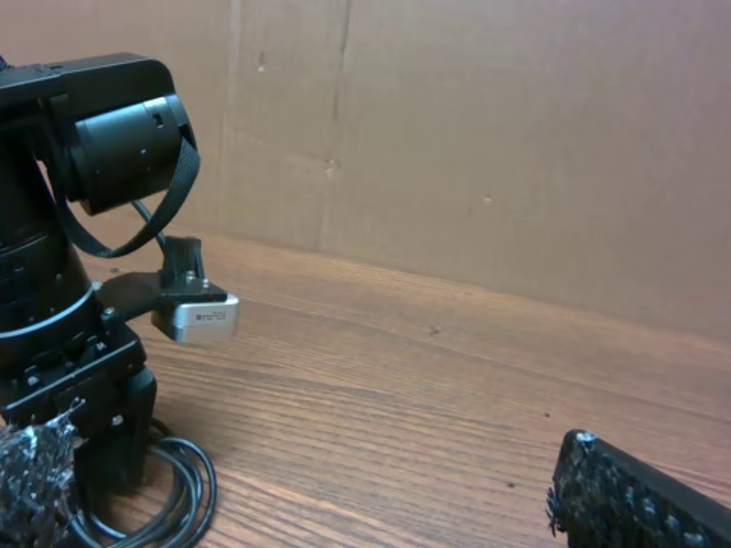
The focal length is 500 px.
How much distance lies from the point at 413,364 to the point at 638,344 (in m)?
0.269

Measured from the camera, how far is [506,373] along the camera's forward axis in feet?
1.528

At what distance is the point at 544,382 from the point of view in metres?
0.463

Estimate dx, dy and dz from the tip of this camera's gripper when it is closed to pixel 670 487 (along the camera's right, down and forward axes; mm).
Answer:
(52, -4, -21)

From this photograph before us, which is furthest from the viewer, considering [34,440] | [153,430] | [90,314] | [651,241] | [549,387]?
[651,241]

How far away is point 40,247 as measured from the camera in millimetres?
207

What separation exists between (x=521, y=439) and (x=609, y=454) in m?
0.329

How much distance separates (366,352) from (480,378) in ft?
0.342

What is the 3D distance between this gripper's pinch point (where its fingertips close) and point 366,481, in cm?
25.3

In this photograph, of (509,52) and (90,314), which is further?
(509,52)

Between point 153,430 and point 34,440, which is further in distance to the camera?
point 153,430

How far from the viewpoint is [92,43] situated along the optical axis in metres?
0.615

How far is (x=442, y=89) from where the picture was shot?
0.561 m

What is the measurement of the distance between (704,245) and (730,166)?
0.280ft

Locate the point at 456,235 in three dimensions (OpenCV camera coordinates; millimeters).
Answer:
(109, -47, 618)

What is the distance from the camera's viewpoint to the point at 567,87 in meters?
0.539

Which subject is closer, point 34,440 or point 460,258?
point 34,440

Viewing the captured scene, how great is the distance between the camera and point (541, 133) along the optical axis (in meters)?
0.559

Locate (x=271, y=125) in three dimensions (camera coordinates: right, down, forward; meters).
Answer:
(-0.118, -0.186, 0.611)

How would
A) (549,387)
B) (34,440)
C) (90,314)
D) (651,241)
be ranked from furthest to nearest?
(651,241) > (549,387) > (90,314) > (34,440)

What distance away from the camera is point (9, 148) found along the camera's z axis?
0.626ft

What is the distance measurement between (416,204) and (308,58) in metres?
0.216

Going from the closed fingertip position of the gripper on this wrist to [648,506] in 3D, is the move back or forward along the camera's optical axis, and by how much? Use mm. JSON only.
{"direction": "back", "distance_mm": 20}

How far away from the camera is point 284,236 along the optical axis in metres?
0.663

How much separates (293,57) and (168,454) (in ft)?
1.533

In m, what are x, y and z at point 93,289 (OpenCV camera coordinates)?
(-0.141, 0.008, 0.244)

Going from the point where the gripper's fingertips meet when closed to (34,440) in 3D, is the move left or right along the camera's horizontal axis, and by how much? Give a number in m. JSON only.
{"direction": "left", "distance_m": 0.046}
